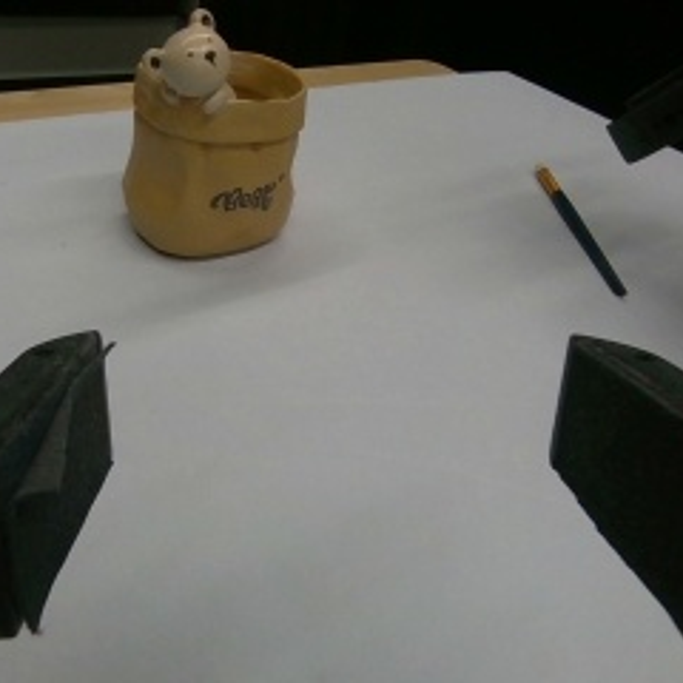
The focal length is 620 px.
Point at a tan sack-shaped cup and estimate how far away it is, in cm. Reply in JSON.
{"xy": [214, 163], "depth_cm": 27.0}
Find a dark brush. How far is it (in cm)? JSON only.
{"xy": [579, 229], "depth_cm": 38.3}
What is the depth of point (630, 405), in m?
0.081
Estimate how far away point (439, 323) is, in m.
0.293
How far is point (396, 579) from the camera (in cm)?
18.9
